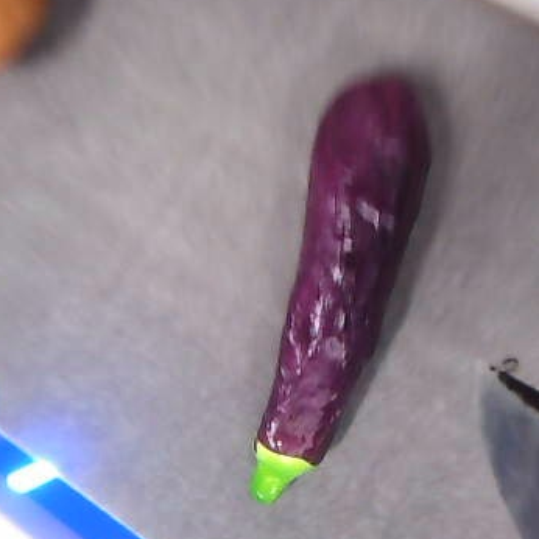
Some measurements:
If I rotate the picture 270 degrees clockwise, is the gripper below or above the eggplant? Format: JSON
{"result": "below"}
Is the eggplant closer to the image's right edge than to its left edge? Format: JSON
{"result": "yes"}
